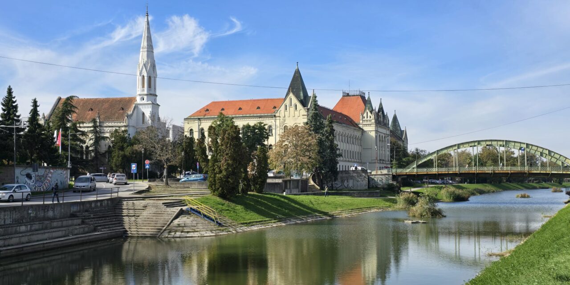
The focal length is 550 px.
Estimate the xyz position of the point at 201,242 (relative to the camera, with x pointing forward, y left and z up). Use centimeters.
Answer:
(3812, 580, -695)

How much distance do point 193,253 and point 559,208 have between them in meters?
50.6

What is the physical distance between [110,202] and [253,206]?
13914 millimetres

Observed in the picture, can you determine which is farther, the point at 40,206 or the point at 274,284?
the point at 40,206

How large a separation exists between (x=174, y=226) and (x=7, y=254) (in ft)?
41.5

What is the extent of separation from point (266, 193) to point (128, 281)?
34782 millimetres

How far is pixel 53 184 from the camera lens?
54.9 meters

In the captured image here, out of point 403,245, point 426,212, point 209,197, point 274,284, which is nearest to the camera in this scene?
point 274,284

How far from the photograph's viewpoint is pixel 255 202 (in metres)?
53.9

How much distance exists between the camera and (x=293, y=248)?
3603 centimetres

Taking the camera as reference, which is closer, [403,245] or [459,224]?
[403,245]

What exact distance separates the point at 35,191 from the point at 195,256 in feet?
86.5

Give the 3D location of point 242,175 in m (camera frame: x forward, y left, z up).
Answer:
(51.72, 4.05, -3.09)

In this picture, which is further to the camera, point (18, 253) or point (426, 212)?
point (426, 212)

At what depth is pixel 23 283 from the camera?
25.3 metres

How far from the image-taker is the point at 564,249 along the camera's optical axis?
22.5 meters

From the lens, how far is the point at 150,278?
26.2 meters

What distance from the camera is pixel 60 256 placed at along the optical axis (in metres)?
32.4

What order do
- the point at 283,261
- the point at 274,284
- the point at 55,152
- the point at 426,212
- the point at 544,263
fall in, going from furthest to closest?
the point at 55,152, the point at 426,212, the point at 283,261, the point at 274,284, the point at 544,263

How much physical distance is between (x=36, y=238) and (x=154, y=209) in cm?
1072

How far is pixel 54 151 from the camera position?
6900 cm

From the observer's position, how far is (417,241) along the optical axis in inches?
1566

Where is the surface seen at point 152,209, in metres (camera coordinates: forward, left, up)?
(43.47, 10.53, -5.27)
